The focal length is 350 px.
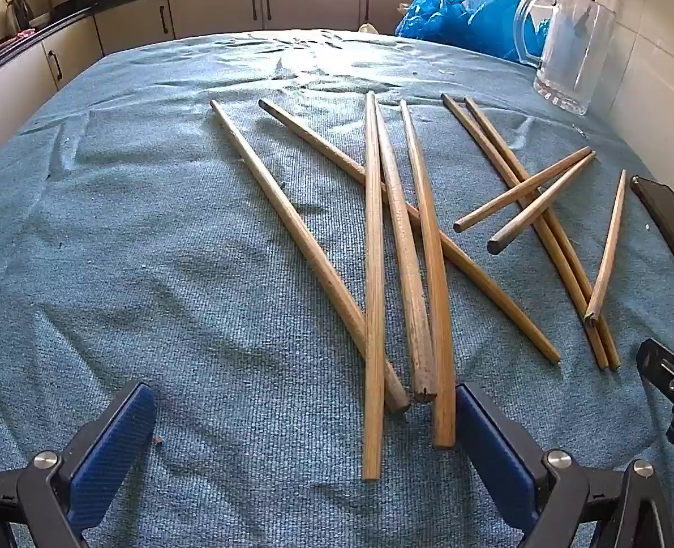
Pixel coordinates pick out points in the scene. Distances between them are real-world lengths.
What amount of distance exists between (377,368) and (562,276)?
0.387 ft

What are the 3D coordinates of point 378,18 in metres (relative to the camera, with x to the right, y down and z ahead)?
(0.185, -0.972, 1.059)

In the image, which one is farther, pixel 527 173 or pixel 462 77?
pixel 462 77

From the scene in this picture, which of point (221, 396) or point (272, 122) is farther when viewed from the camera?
point (272, 122)

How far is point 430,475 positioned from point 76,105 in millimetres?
409

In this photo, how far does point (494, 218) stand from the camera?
6.93 inches

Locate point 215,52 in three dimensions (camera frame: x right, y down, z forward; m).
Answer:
(-0.131, -0.255, 0.320)

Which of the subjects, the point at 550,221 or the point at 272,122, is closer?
the point at 550,221

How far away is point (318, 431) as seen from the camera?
0.105m

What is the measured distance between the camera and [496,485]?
0.074 meters

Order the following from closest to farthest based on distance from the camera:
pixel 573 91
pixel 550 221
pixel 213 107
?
pixel 550 221, pixel 213 107, pixel 573 91

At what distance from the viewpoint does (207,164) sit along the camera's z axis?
7.29 inches

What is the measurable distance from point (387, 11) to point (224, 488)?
4.731ft

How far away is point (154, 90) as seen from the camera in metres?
0.255

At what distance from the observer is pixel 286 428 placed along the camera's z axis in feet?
0.343

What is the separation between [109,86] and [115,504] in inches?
14.87

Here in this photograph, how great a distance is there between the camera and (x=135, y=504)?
0.263 feet

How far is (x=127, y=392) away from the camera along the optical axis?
0.090m

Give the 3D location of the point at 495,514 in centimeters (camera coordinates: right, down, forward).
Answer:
(5.7, 8.1, 8.9)

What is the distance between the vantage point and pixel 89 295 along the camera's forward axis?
0.125 m

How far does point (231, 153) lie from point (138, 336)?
12.3 cm

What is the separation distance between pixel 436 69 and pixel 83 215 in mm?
354

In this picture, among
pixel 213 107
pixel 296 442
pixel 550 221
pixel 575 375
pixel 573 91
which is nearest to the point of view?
pixel 296 442
